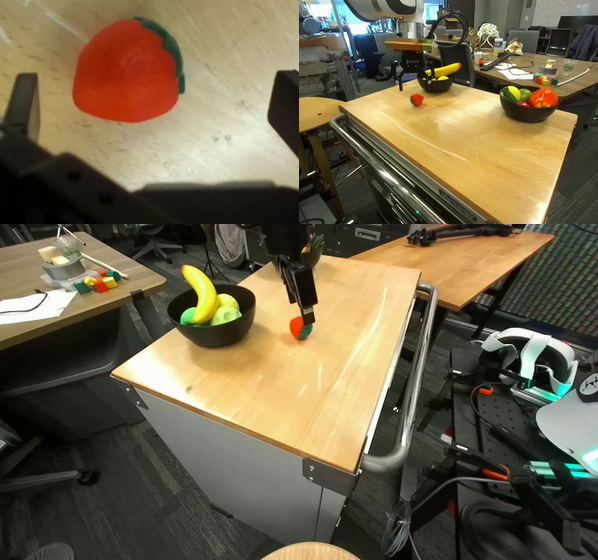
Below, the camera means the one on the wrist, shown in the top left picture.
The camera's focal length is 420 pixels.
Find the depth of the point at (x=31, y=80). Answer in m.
approximately 0.144 meters
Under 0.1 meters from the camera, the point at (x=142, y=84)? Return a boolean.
false
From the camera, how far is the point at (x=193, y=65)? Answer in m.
approximately 0.214 meters
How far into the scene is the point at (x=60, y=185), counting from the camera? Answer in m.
approximately 0.084 meters
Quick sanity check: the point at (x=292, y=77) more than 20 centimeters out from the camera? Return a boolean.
false
